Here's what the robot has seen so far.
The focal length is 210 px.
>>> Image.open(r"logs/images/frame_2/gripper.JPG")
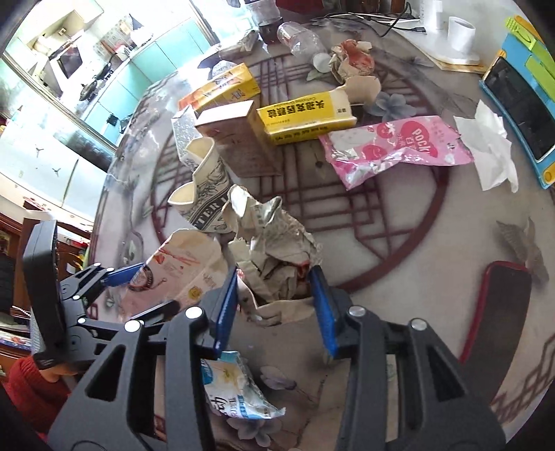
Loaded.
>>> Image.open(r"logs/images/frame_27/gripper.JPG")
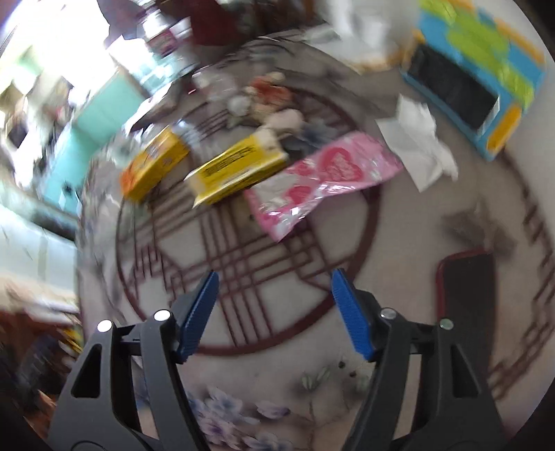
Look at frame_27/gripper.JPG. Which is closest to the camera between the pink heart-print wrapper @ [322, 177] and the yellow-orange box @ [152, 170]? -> The pink heart-print wrapper.
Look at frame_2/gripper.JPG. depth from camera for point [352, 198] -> 197mm.
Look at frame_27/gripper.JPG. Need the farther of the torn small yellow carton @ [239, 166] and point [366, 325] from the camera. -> The torn small yellow carton @ [239, 166].
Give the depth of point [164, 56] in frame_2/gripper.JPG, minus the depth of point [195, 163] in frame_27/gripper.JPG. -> 1442mm.
